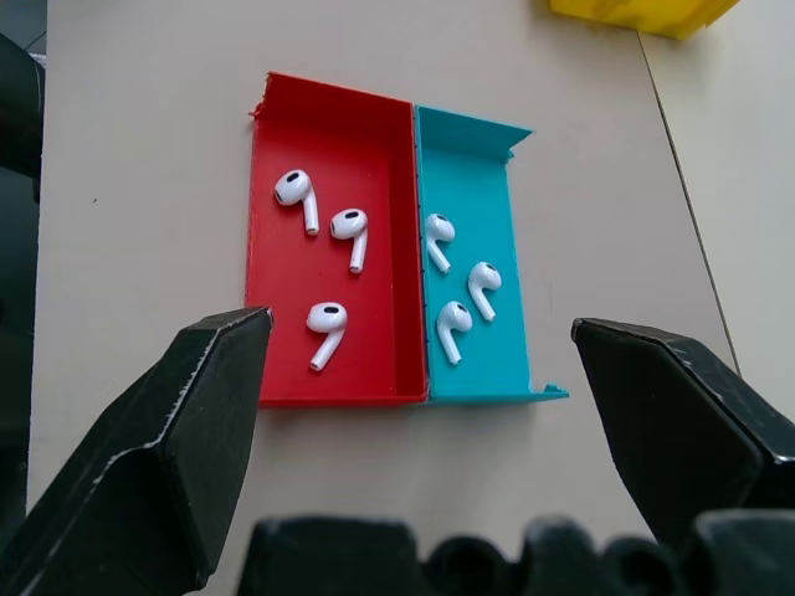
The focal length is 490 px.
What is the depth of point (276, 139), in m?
0.245
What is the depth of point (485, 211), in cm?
27.7
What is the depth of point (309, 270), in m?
0.231
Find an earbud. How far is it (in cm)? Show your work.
Position in the image: (454, 317)
Edge pixels: (444, 352), (460, 304)
Size in pixels = √((460 - 444)² + (352 - 304)²) = 51 px
Physical size ≈ 2.5 cm
Depth = focal length × physical size / size in pixels = 490 × 2.5 / 51 = 24.0 cm
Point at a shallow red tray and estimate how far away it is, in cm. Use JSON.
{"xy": [343, 135], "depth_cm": 25.7}
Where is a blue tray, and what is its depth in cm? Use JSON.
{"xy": [465, 154], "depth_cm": 28.4}
